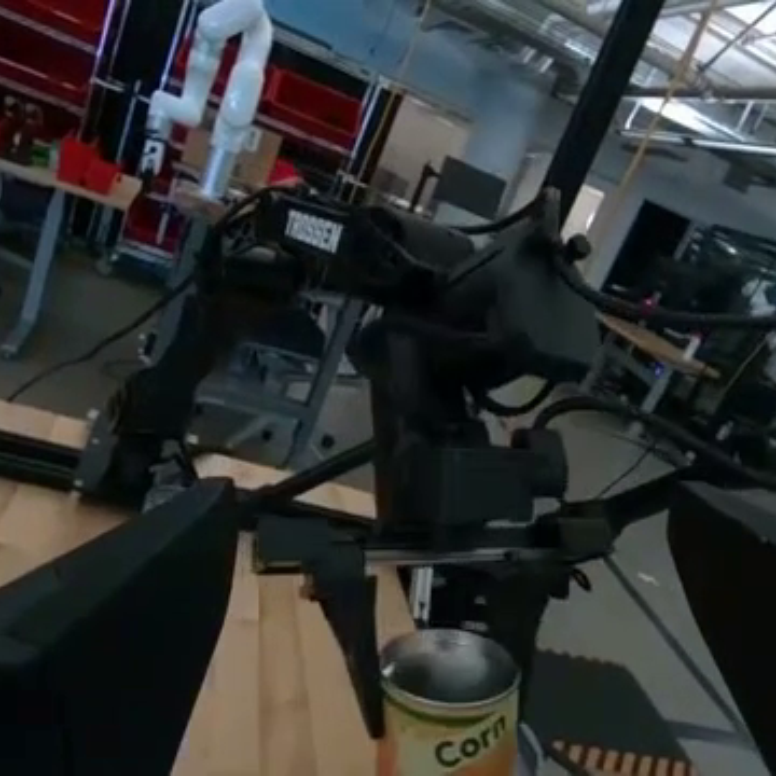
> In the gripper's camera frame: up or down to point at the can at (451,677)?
Down
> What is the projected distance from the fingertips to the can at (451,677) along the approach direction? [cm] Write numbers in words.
Seventeen centimetres
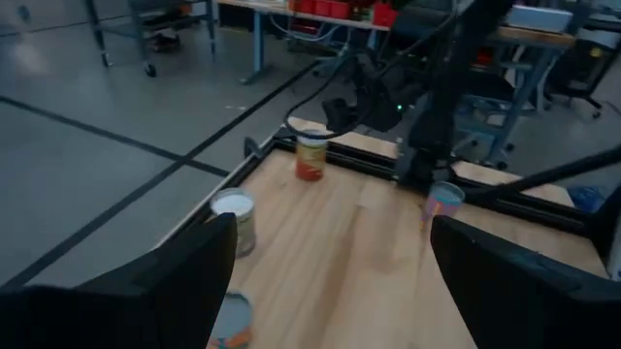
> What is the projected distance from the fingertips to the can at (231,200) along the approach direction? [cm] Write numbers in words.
Thirty-six centimetres
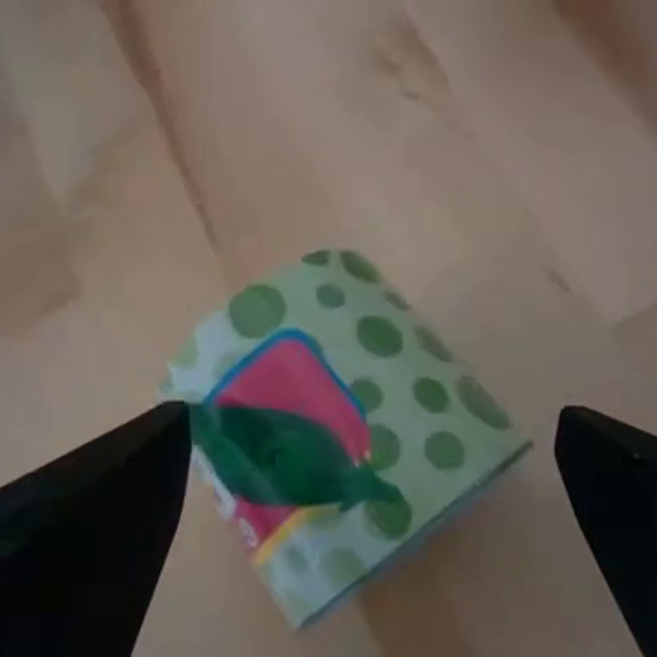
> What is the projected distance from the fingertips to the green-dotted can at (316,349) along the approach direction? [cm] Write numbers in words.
One centimetre
